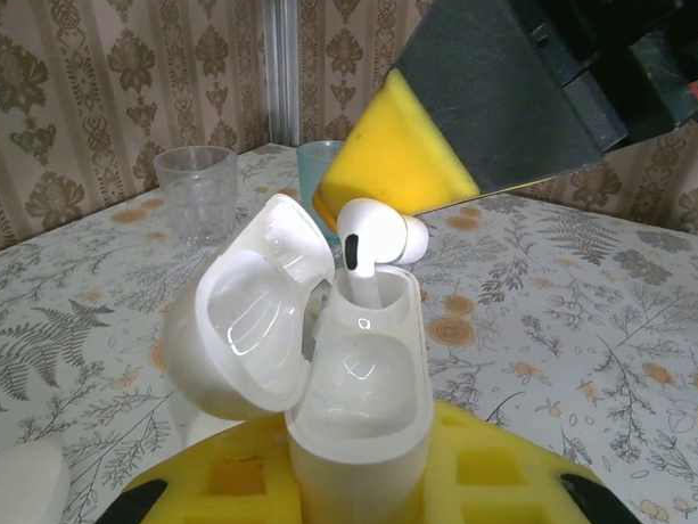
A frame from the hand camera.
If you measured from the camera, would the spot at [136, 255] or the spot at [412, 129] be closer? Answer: spot at [412, 129]
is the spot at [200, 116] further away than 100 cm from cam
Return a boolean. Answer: False
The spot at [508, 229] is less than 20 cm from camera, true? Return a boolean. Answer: False
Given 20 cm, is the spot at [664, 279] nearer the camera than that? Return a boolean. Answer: False
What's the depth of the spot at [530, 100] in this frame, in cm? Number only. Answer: 10.1
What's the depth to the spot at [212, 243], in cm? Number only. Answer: 48.6
